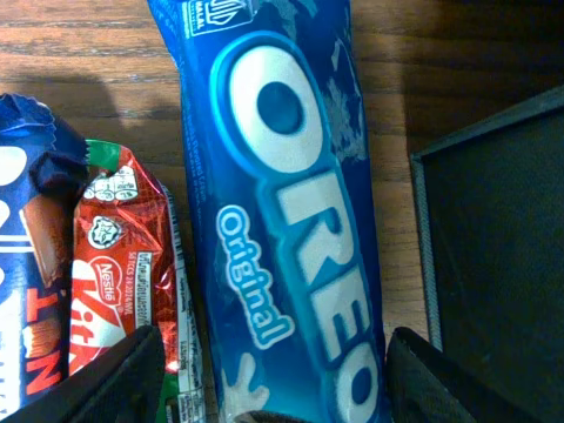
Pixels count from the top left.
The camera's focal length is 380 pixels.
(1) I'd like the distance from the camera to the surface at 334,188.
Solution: 0.077 m.
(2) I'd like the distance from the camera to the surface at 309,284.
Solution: 0.074 m.
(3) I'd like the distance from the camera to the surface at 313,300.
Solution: 0.074 m.
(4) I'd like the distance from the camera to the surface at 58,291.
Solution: 0.093 m.
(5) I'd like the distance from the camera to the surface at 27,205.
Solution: 0.089 m.
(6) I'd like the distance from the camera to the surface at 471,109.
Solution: 0.129 m.
